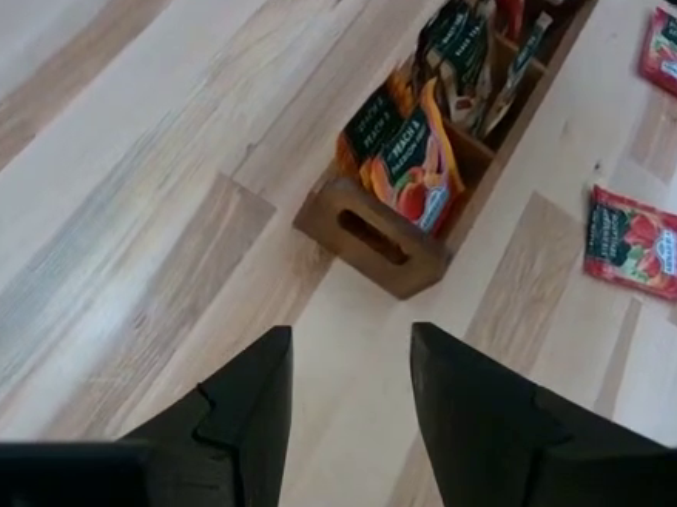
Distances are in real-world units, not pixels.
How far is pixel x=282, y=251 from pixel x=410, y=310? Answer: 8.1 centimetres
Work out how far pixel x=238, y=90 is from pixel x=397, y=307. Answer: 16.2 centimetres
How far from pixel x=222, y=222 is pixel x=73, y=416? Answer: 12.3 centimetres
